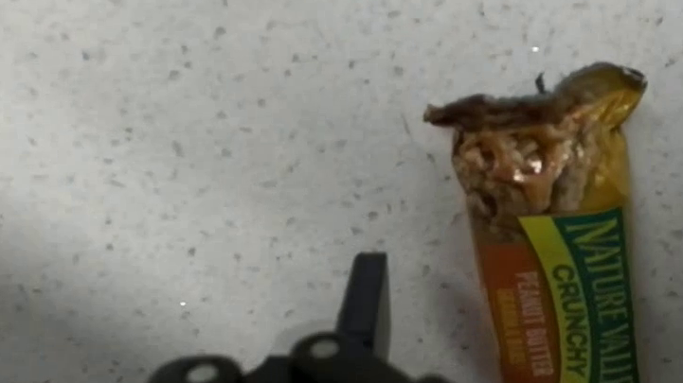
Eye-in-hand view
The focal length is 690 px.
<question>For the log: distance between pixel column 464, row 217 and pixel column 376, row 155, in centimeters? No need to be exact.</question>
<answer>~3 cm</answer>
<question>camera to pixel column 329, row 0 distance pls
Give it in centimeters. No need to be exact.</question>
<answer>~17 cm</answer>
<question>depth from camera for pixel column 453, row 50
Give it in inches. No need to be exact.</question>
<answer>~7 in</answer>
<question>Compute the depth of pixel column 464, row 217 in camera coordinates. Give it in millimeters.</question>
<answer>~187 mm</answer>
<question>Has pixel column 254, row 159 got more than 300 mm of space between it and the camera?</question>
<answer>no</answer>
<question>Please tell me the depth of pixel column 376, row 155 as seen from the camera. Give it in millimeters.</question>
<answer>~186 mm</answer>
